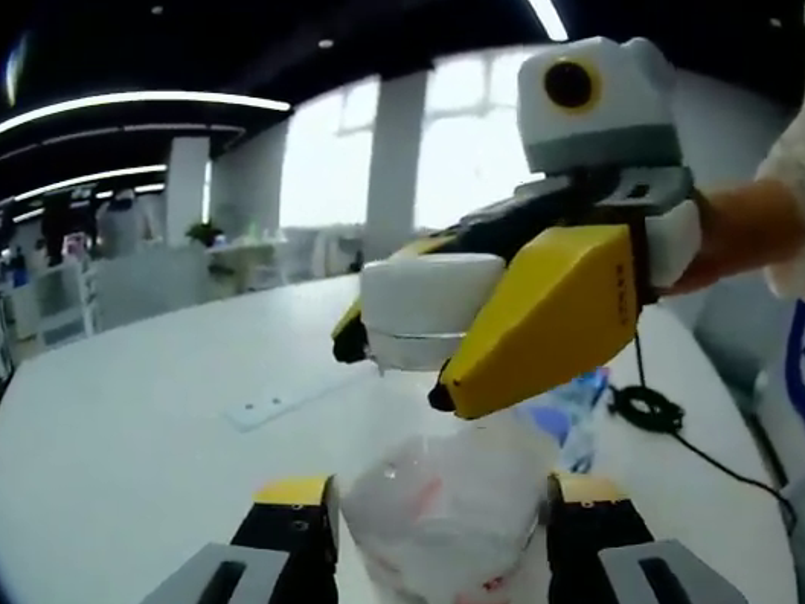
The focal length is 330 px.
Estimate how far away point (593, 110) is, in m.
0.097
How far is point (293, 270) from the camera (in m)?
2.637
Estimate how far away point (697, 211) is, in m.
0.072
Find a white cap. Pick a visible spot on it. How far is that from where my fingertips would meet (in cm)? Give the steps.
Where the fingertips would meet: at (425, 464), depth ~ 12.4 cm
White cap: at (423, 302), depth ~ 6.0 cm
Forward = object depth - fingertip depth = 6.0 - 12.4 = -6.4 cm
Right of the fingertips ~ 0.1 cm
Down from the fingertips ~ -5.7 cm
Total distance = sqrt(forward**2 + right**2 + down**2) = sqrt((-6.4)**2 + 0.1**2 + (-5.7)**2) = 8.6 cm
